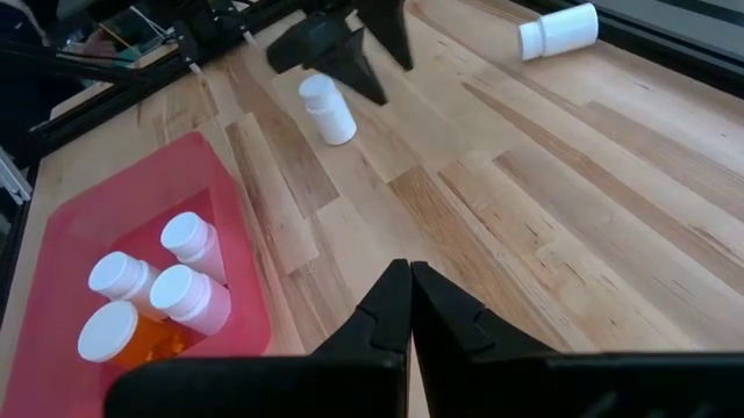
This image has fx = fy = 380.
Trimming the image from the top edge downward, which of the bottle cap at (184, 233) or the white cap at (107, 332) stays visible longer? the white cap
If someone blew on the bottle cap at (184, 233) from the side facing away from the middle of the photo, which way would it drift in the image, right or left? right
